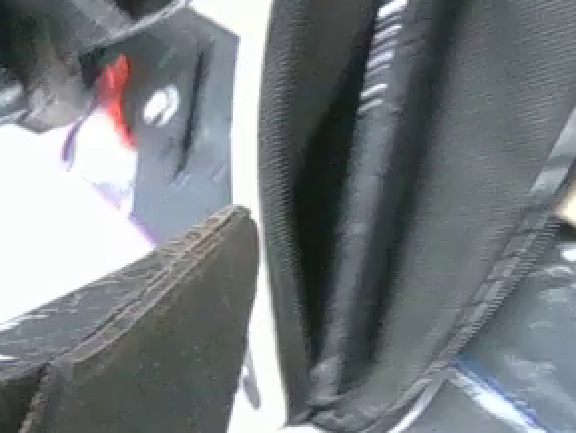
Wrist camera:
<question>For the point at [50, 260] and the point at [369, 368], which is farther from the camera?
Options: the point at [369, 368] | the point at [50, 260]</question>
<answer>the point at [50, 260]</answer>
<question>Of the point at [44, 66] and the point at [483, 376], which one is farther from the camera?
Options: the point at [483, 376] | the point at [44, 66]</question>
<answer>the point at [483, 376]</answer>
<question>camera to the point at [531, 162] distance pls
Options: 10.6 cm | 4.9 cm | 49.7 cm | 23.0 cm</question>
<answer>23.0 cm</answer>
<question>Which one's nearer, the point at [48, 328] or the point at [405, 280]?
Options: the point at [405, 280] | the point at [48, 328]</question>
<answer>the point at [48, 328]</answer>
